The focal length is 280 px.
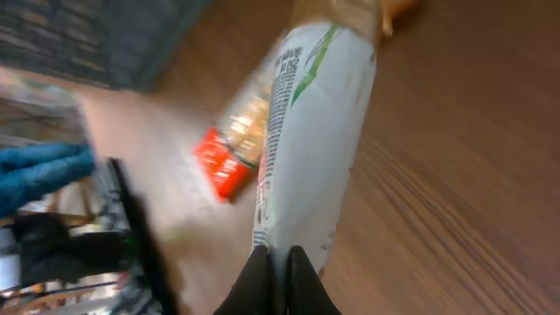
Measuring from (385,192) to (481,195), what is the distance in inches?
2.99

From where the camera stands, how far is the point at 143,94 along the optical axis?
1.817 ft

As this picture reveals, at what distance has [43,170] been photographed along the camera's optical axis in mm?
1515

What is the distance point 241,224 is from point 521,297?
0.272 m

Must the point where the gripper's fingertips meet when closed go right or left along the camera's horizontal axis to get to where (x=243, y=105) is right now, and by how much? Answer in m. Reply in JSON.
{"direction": "left", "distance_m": 0.041}

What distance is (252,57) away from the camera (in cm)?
40.4

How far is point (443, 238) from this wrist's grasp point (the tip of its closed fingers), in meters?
0.204

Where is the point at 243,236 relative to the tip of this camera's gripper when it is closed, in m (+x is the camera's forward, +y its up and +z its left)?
(0.261, -0.066, 0.042)

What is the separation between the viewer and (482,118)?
0.238 m

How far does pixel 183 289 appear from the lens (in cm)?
40.1

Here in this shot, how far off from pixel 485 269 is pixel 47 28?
1.900 ft

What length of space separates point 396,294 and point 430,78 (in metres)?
0.201

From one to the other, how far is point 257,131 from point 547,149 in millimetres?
258

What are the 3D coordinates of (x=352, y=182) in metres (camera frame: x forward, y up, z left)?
(0.291, -0.027, -0.077)

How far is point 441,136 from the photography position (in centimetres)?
25.3

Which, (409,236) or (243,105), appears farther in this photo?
(243,105)

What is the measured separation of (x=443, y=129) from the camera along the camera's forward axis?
0.830 feet

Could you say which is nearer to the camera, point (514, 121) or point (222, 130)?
point (514, 121)

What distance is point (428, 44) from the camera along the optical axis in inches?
10.76

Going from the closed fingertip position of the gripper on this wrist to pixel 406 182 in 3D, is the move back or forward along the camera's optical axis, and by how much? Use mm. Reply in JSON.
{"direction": "forward", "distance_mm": 168}

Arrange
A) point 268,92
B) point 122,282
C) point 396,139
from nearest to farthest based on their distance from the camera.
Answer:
point 396,139 → point 268,92 → point 122,282

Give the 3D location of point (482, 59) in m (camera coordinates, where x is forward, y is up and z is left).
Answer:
(0.246, 0.084, -0.179)

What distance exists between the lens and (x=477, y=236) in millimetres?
226

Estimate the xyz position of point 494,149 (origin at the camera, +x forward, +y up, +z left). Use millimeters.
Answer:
(229, 6, -177)

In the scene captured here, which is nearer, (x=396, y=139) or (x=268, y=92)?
(x=396, y=139)

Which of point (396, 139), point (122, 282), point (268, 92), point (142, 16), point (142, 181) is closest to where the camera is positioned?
point (396, 139)

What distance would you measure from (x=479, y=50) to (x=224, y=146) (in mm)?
277
